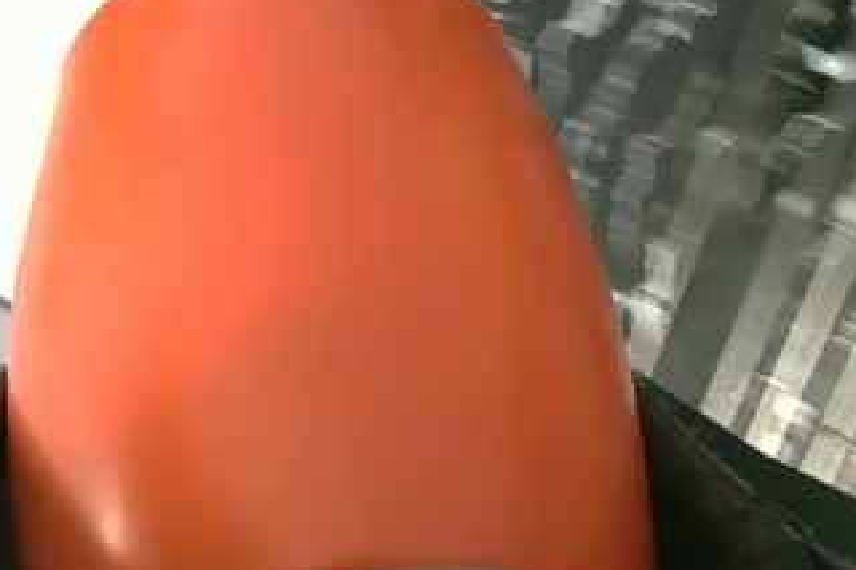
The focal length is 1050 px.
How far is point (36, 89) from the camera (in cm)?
57.9
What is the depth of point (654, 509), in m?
0.117
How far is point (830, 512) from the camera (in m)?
0.092
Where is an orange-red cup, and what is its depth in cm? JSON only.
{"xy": [327, 477], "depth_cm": 9.0}
